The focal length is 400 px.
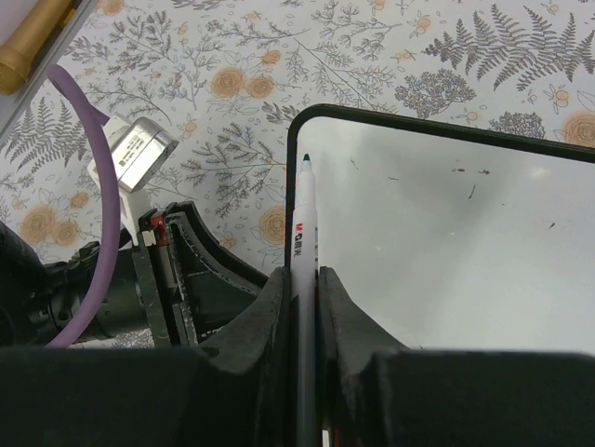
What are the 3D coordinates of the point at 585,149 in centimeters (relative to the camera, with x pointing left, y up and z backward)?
(-13.0, 3.3, -17.8)

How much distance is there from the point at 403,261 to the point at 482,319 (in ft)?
0.202

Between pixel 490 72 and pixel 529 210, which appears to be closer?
pixel 529 210

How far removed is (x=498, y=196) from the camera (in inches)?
7.97

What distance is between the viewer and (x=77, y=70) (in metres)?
0.511

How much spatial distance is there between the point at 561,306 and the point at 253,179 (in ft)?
0.931

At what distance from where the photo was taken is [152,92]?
472mm

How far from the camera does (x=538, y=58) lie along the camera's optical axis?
38.0cm

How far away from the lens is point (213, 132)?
0.436 meters

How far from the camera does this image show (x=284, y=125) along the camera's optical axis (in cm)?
42.0

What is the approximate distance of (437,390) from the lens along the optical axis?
0.035 metres

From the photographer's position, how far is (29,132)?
498 millimetres

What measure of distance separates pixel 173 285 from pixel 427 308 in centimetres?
15.7

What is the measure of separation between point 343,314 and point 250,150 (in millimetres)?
344

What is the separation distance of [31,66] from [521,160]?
615 mm

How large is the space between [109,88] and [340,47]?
0.281 metres

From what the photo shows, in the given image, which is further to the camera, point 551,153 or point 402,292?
point 402,292

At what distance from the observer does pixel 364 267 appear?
0.248 metres

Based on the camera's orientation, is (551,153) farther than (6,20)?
No

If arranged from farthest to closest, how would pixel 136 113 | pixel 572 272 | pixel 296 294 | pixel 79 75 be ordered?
1. pixel 79 75
2. pixel 136 113
3. pixel 572 272
4. pixel 296 294

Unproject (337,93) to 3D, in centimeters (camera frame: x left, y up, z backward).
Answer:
(-4.2, 13.4, -41.6)

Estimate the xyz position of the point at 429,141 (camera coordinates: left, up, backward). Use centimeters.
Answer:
(-6.6, 4.1, -20.0)

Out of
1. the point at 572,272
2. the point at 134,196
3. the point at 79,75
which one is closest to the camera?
the point at 572,272
